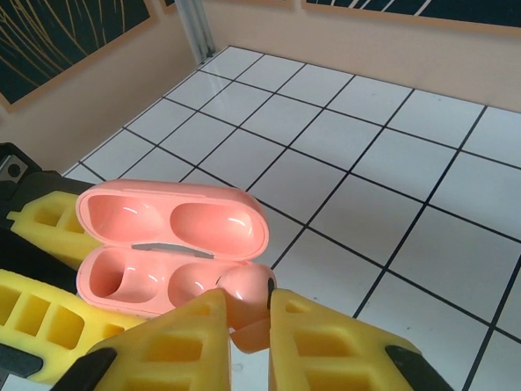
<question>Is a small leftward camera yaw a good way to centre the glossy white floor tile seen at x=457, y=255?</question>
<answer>no</answer>
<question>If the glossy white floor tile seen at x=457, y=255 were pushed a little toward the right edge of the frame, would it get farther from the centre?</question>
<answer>yes</answer>
